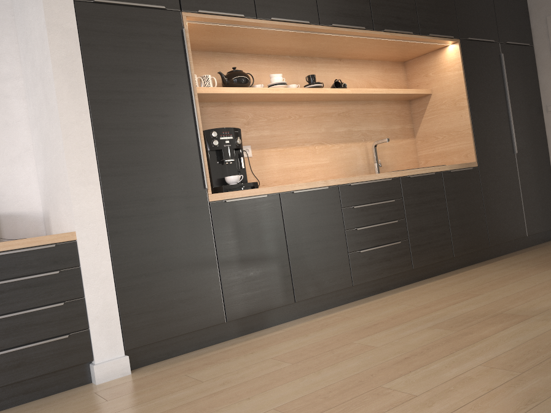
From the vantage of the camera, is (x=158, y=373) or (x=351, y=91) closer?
(x=158, y=373)

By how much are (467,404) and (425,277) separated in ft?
8.03

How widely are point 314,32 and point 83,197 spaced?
1.99 m

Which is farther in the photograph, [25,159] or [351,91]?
[351,91]

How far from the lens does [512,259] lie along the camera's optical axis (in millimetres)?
4545

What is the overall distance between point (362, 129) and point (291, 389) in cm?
296

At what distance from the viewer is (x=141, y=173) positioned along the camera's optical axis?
9.38ft

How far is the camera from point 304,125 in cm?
432

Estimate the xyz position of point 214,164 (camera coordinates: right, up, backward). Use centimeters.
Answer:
(-37, 25, -329)

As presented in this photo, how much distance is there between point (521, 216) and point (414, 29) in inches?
78.2

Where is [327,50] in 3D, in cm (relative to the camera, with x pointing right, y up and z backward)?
(41, 123, -427)

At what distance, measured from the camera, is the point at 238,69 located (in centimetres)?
399

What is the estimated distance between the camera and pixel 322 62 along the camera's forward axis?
448 cm

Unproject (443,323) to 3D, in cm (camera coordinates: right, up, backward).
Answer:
(88, -61, -285)

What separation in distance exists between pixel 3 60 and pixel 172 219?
52.5 inches

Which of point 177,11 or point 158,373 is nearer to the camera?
point 158,373

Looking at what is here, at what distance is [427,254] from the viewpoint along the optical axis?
4154 millimetres

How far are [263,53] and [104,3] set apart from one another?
1.50m

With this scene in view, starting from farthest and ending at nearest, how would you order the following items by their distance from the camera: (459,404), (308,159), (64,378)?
(308,159) > (64,378) > (459,404)

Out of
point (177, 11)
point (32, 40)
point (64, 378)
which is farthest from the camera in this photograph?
point (177, 11)

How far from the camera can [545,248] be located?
15.9ft

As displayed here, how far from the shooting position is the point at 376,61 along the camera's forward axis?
486 centimetres

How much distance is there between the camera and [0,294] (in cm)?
243
